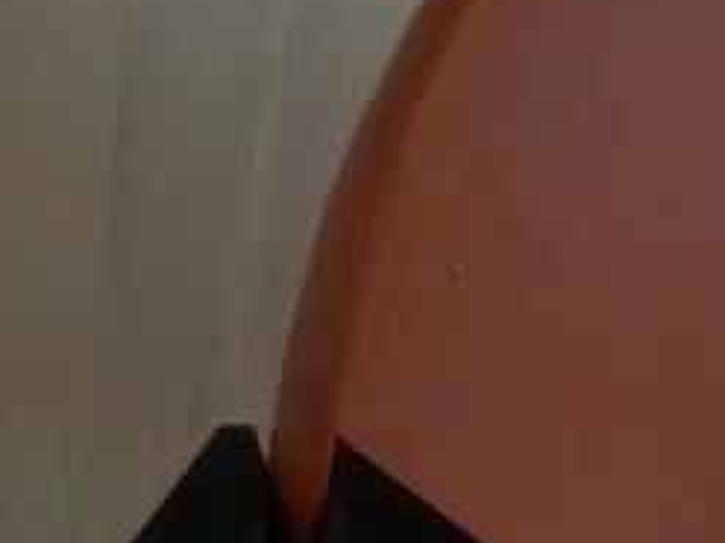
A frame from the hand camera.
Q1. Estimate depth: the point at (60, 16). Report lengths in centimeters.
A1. 20 cm

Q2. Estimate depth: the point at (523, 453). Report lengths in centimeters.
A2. 14 cm

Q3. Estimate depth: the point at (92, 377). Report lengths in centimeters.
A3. 22 cm

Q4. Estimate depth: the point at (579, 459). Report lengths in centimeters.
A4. 15 cm

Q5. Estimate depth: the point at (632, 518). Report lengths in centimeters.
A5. 16 cm

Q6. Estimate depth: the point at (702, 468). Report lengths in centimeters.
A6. 17 cm

